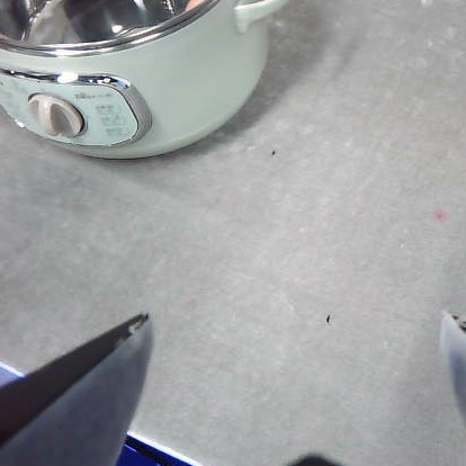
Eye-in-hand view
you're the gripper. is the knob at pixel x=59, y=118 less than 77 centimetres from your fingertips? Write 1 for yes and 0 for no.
1
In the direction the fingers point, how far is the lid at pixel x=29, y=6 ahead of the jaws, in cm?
36.5 centimetres.
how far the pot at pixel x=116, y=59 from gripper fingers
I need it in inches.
11.4 inches.
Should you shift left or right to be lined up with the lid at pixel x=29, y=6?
Left.
